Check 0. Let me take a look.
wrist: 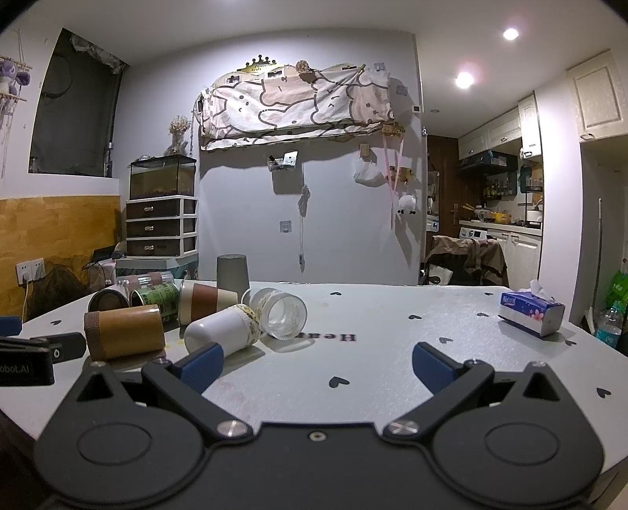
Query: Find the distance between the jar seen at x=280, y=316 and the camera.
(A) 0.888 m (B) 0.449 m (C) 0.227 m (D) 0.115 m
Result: B
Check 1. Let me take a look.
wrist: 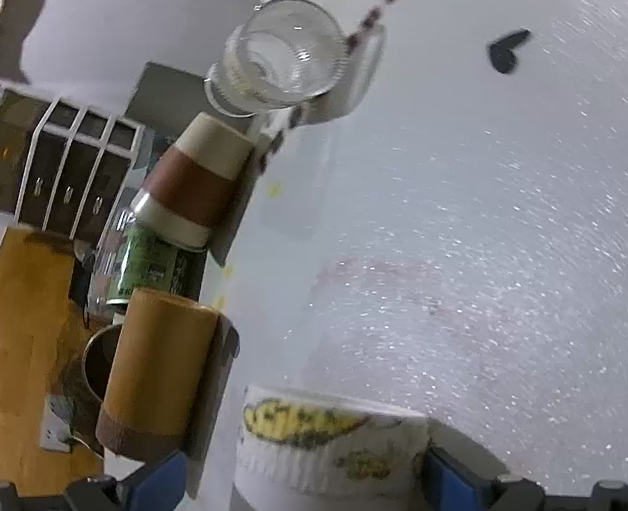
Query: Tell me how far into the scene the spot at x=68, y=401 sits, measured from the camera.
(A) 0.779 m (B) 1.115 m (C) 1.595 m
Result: B
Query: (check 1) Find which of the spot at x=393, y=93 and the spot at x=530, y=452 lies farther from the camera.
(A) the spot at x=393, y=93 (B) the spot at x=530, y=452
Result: A
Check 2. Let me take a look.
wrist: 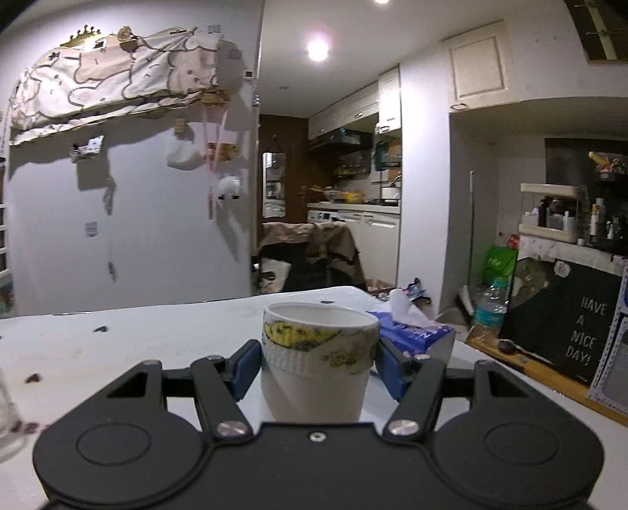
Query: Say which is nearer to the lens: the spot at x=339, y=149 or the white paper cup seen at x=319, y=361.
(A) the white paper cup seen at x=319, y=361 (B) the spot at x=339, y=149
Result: A
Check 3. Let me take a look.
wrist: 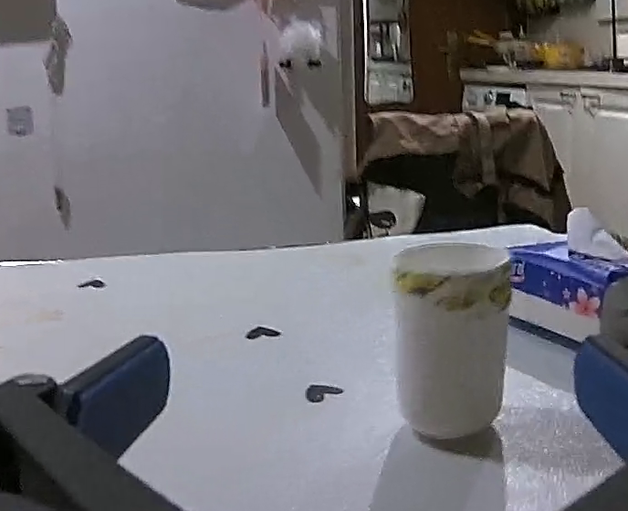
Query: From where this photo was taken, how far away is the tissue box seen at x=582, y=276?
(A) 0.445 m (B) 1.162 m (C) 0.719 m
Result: A
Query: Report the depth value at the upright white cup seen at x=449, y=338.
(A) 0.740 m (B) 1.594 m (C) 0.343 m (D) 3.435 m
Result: C
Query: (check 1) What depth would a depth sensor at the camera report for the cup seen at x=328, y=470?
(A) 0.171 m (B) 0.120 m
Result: B
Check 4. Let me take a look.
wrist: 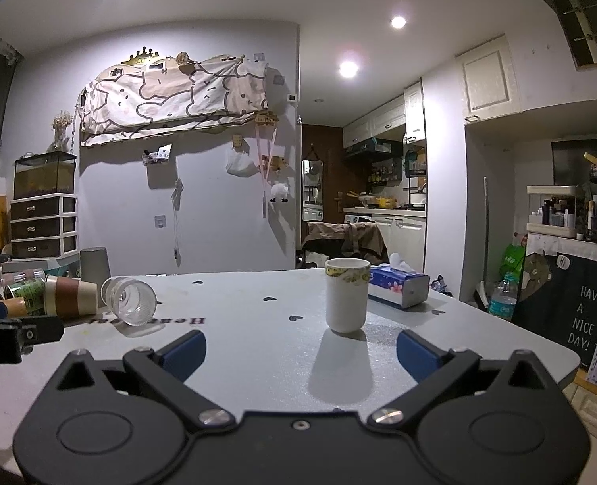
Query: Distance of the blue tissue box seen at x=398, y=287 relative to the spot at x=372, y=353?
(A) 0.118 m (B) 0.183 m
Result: B
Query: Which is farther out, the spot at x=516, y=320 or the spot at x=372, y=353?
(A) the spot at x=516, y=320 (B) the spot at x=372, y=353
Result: A
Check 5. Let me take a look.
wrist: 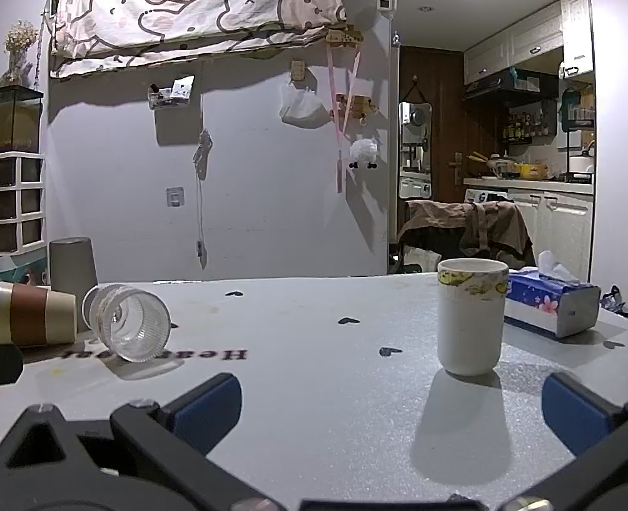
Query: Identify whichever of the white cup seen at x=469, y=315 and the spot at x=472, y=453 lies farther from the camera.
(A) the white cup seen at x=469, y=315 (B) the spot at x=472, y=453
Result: A
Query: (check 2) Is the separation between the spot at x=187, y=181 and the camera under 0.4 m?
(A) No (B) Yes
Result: A
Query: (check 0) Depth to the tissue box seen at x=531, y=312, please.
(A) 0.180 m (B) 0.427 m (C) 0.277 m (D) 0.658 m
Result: B
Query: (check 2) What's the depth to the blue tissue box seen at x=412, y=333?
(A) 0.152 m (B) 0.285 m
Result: B
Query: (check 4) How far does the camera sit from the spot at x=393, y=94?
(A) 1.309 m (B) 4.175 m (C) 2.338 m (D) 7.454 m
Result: C
